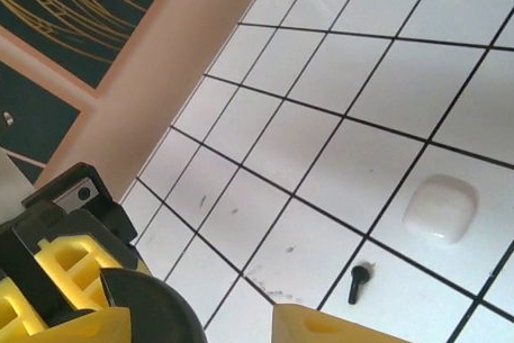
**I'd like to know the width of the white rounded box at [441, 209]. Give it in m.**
Best guess: 0.049 m.

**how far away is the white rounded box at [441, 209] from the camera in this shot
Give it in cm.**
The depth is 35.4 cm.

